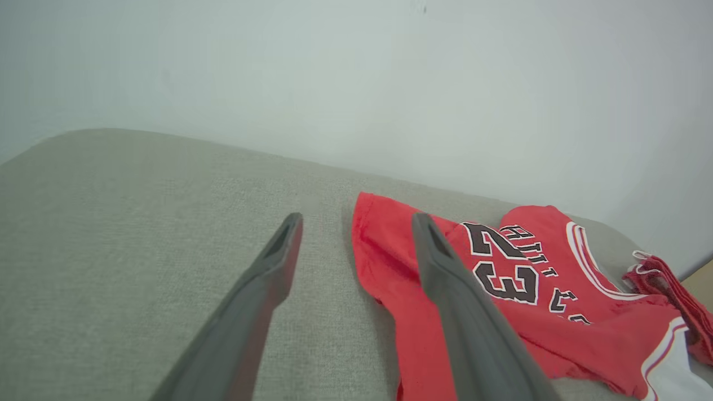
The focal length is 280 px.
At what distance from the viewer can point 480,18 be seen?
0.45 meters

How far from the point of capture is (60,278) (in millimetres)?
184

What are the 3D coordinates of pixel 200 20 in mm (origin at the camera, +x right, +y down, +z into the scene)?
(-246, -285, 412)

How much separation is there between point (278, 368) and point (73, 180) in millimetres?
280

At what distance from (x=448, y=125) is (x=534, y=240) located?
303 millimetres

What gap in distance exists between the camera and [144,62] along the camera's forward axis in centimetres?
43.7

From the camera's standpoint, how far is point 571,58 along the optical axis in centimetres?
50.4

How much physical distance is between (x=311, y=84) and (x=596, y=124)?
0.63 m

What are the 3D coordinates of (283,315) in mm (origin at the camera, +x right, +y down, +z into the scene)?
(-55, 86, 208)

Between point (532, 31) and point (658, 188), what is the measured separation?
0.65 meters

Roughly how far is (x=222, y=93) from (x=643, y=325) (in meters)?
0.66

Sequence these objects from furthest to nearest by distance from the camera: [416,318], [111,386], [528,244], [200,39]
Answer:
[200,39]
[528,244]
[416,318]
[111,386]

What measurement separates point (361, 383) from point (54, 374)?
7.24 inches

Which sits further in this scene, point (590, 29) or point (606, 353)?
point (590, 29)

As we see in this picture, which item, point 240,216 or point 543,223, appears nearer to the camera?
point 240,216

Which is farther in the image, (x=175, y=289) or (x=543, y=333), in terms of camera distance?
(x=543, y=333)

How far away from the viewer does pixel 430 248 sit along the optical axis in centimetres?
8.4

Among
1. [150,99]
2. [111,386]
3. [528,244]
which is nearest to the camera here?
[111,386]

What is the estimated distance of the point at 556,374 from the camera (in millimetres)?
229

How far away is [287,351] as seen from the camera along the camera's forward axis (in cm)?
19.0

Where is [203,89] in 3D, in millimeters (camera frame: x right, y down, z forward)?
(-273, -198, 473)

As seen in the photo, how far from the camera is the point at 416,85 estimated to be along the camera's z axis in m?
0.51

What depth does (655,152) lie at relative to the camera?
0.66 m
